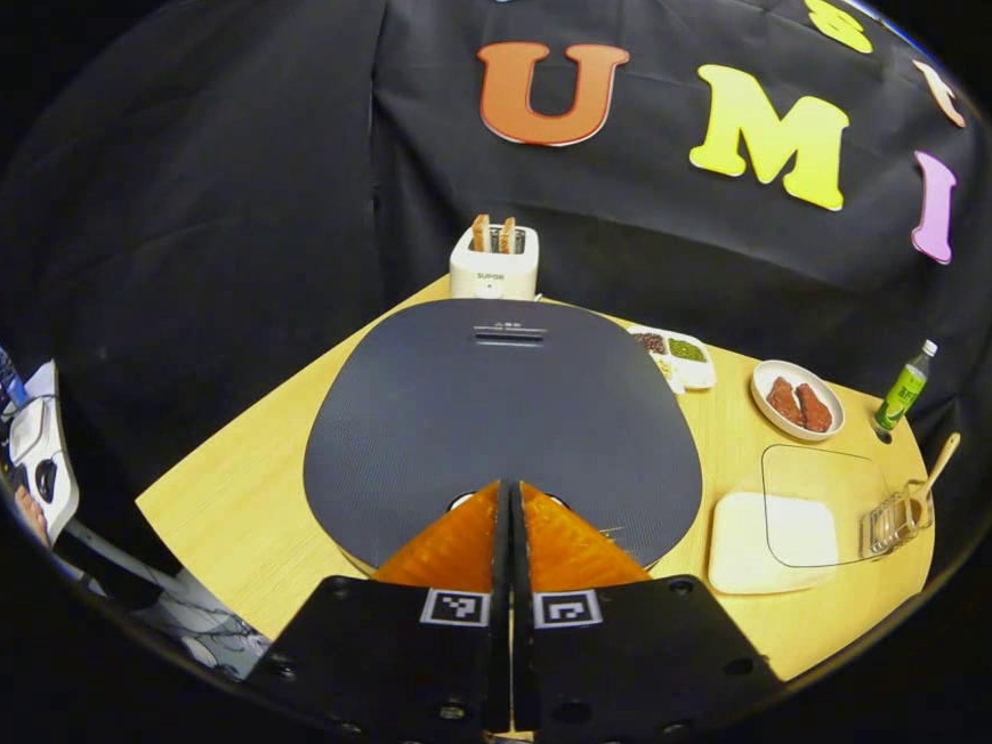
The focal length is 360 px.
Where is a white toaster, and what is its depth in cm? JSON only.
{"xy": [493, 263], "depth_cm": 44.6}
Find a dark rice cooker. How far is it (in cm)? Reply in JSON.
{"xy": [502, 405], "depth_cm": 18.2}
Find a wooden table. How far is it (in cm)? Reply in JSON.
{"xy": [251, 519], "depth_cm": 23.2}
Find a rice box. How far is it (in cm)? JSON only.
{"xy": [774, 528], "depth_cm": 26.6}
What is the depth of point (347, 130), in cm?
59.4
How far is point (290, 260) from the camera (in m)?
0.655
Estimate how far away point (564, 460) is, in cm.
15.6
